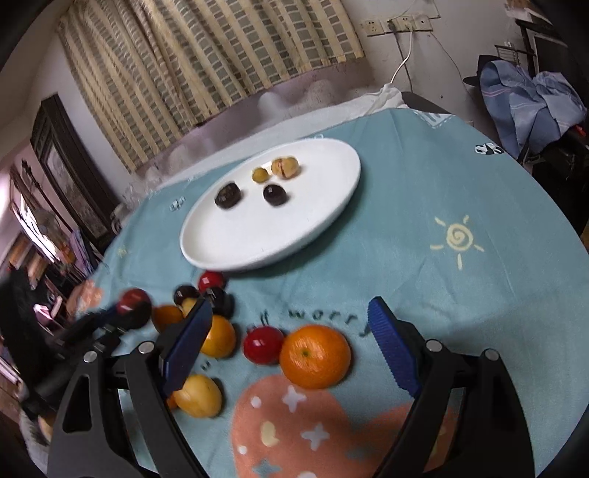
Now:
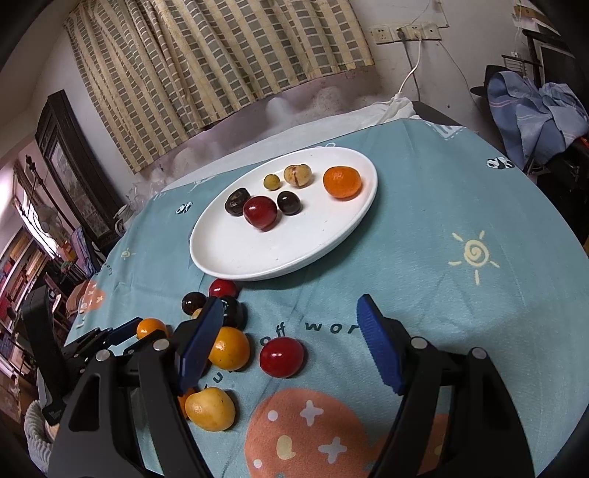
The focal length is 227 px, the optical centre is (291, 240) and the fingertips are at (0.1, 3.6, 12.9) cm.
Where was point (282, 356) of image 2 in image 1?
[264, 344]
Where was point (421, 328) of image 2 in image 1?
[401, 313]
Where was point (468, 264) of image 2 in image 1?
[451, 249]
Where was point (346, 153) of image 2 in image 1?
[332, 144]
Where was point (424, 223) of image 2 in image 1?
[407, 209]
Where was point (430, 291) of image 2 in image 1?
[411, 276]
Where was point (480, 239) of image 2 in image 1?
[464, 224]
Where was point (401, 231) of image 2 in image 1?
[384, 217]
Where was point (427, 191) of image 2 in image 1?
[412, 178]
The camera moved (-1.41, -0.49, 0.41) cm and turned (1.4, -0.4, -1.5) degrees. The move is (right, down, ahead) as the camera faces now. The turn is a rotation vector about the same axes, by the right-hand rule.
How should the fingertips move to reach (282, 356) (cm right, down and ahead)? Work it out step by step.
Match in image 1: (264, 344)
Lens distortion: too large to triangulate
Estimated depth ≈ 14.0 cm
Right of the camera ≈ -0.7 cm
Down from the camera ≈ 7.9 cm
From the fingertips = (right, down, depth) − fingertips = (-0.7, 7.9, 14.0) − (0.1, 3.6, 12.9) = (-0.8, 4.3, 1.1) cm
Between the fingers? no
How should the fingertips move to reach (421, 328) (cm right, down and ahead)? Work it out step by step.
Match in image 1: (401, 313)
Lens distortion: too large to triangulate
Estimated depth ≈ 12.4 cm
Right of the camera ≈ 8.6 cm
Down from the camera ≈ 5.9 cm
From the fingertips = (right, down, depth) − fingertips = (8.6, 5.9, 12.4) − (0.1, 3.6, 12.9) = (8.5, 2.3, -0.5) cm
Between the fingers? no
